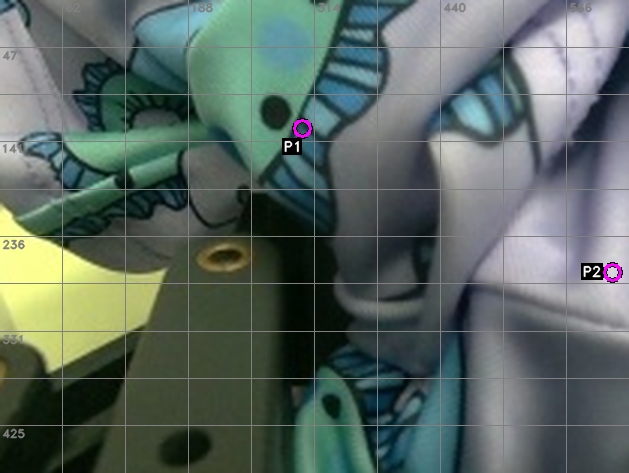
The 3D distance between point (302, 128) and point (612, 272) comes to 36 mm.
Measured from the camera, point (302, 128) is 73 mm away.
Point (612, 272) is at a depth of 61 mm.
